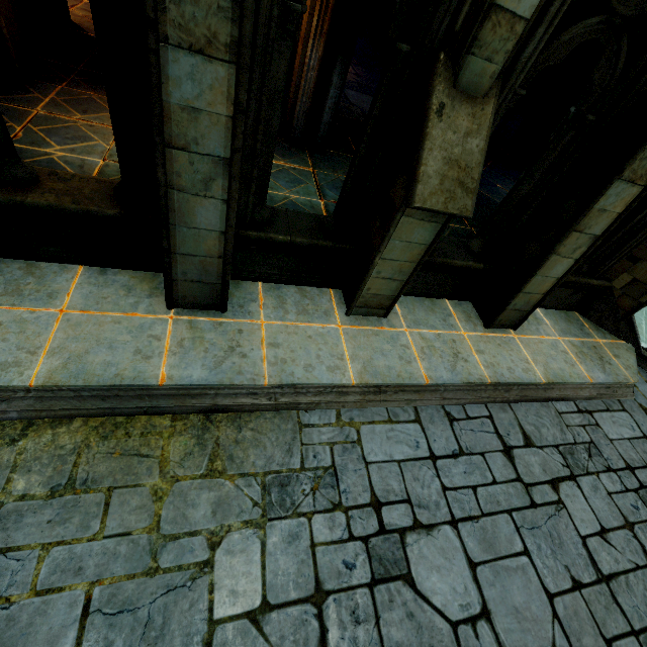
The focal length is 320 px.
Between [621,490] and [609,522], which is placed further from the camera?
[621,490]

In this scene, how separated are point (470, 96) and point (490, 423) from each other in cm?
414

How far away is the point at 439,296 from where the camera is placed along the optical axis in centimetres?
582

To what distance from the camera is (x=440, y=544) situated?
350 cm

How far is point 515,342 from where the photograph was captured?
223 inches

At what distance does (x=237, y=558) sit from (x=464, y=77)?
4.93 metres

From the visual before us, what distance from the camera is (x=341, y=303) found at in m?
5.02

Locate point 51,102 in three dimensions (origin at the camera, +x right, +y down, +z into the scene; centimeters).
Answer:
(-437, -354, 518)

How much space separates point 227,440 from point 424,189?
11.0ft

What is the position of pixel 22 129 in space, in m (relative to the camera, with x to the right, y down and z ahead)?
(-4.26, -2.74, 4.58)

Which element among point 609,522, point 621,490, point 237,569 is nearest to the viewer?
point 237,569

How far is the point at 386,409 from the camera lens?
4.39 metres

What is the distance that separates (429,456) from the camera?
413 centimetres

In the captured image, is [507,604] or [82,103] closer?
[507,604]

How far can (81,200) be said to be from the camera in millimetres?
3584

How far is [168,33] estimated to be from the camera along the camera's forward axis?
234 centimetres

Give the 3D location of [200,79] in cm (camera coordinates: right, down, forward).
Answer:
(-97, -193, 255)

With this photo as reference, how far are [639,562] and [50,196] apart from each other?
8156 mm

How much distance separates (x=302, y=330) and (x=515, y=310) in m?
3.70

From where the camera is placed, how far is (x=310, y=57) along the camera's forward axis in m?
5.73

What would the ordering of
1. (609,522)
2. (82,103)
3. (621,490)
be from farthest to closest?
(82,103), (621,490), (609,522)

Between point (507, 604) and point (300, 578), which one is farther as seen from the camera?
point (507, 604)

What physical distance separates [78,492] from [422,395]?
402 cm
